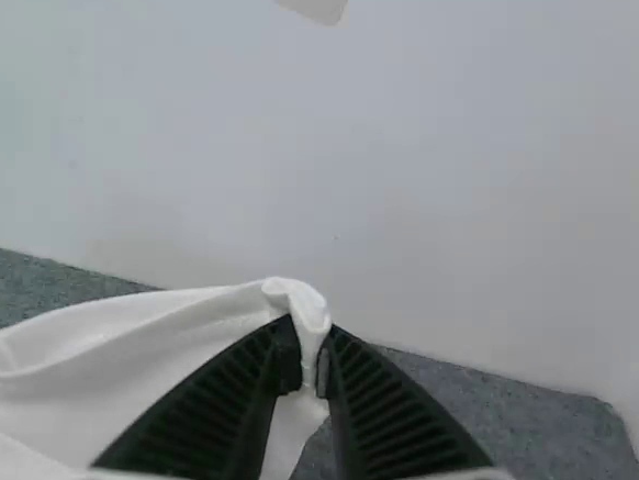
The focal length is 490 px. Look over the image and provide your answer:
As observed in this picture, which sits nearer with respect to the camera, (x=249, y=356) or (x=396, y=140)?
(x=249, y=356)

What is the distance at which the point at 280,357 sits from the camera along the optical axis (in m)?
0.12

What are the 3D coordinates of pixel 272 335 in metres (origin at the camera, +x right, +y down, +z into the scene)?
(-0.011, 0.023, 0.121)

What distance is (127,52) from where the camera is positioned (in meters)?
0.44

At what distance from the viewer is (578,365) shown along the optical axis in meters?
0.63

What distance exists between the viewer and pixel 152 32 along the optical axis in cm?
42.8

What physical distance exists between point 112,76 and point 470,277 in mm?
414

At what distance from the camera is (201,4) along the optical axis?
0.41 m

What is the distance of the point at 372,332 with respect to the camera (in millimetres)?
612

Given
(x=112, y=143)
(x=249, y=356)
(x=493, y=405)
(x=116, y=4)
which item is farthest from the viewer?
(x=493, y=405)

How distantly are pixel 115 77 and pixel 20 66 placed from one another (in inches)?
3.27

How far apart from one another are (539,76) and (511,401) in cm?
37.8

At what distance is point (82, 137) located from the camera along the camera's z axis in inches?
19.08

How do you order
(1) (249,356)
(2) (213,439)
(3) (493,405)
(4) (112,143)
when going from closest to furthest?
1. (2) (213,439)
2. (1) (249,356)
3. (4) (112,143)
4. (3) (493,405)

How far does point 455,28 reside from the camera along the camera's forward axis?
0.41 m

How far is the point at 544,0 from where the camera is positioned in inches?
15.50

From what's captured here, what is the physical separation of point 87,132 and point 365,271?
31.4cm

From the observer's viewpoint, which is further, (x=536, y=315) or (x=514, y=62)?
(x=536, y=315)

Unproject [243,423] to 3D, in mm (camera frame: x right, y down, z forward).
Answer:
(-14, 34, 94)

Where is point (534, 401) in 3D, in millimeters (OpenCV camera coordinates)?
(265, 199, 601)

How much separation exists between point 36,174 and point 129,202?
0.09m

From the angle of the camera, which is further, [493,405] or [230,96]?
[493,405]

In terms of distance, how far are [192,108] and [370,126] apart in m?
0.17
